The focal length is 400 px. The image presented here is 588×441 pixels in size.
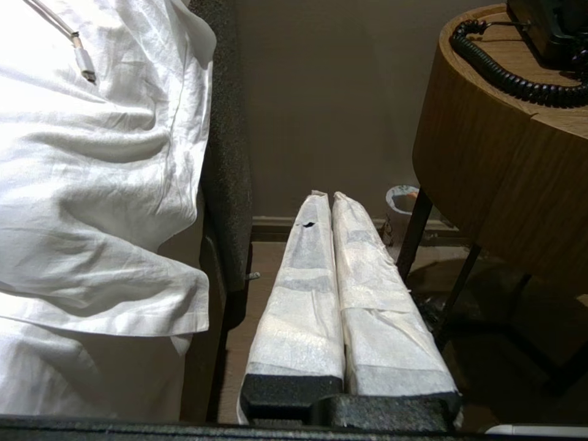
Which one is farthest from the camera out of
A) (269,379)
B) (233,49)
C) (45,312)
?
(233,49)

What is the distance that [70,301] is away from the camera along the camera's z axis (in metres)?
0.26

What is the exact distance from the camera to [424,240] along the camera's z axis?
104.5cm

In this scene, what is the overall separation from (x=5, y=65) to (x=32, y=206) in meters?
0.12

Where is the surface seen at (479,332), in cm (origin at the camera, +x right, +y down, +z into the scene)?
(39.8, 24.0, 84.1)

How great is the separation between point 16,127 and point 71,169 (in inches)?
1.60

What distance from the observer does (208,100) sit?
41.8 centimetres

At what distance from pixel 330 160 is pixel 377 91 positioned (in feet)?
0.61

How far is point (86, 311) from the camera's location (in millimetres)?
266

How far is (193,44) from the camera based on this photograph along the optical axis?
409 millimetres

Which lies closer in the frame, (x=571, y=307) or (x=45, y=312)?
(x=45, y=312)

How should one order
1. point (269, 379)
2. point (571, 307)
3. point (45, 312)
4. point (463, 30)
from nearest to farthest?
point (269, 379) < point (45, 312) < point (463, 30) < point (571, 307)

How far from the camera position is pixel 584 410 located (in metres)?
0.74

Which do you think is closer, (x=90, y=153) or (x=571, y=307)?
(x=90, y=153)

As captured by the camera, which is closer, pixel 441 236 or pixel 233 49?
pixel 233 49

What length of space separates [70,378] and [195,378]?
1.129 feet

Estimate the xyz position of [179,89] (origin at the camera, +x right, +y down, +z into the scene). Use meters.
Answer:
(-0.115, -0.133, 0.405)

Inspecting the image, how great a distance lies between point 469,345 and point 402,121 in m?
0.49

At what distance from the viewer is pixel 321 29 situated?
690 mm

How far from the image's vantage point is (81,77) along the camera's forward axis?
31.8cm

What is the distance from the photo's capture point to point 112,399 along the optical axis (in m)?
0.30

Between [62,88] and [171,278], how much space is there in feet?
0.55

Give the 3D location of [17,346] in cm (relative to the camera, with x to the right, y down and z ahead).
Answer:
(-16.1, 7.4, 22.9)
